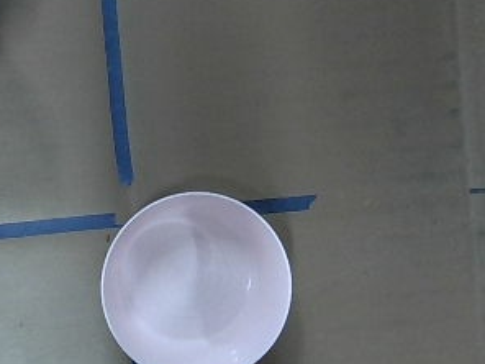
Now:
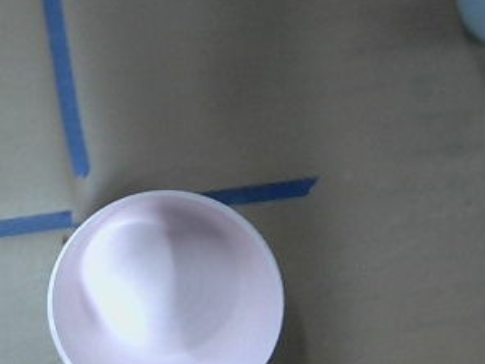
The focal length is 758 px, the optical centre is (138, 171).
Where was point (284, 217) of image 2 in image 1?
[289, 226]
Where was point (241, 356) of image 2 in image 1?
[255, 336]
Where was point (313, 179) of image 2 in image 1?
[314, 196]
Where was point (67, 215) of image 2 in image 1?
[112, 217]
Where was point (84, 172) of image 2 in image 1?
[128, 181]
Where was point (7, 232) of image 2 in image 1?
[60, 228]
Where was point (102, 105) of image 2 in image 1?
[146, 127]
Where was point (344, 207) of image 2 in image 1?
[338, 221]
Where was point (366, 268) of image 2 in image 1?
[354, 272]
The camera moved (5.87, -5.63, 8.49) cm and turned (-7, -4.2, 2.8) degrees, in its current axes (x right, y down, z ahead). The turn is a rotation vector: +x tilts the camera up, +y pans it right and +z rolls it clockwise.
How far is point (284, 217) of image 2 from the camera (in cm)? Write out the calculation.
In image 1: (289, 226)
Lens distortion: small
With the camera's turn undone = (289, 226) rotated by (7, 4.2, -2.8) degrees = (348, 124)
Disparity in y = 124 − 217 = -93 px
Pixels from centre = 124 − 171 = -47 px
Depth = (focal length × move down − pixels from centre × move ahead) / disparity = (758 × (-5.63) − (-47) × 8.49) / (-93) = (-4267.54 − (-399.03)) / (-93) = -3868.51 / (-93) = 41.6 cm
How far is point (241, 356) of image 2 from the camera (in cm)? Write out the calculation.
In image 1: (255, 336)
Lens distortion: small
With the camera's turn undone = (255, 336) rotated by (7, 4.2, -2.8) degrees = (316, 236)
Disparity in y = 236 − 356 = -120 px
Pixels from centre = 236 − 171 = 65 px
Depth = (focal length × move down − pixels from centre × move ahead) / disparity = (758 × (-5.63) − 65 × 8.49) / (-120) = (-4267.54 − 551.85) / (-120) = -4819.39 / (-120) = 40.2 cm
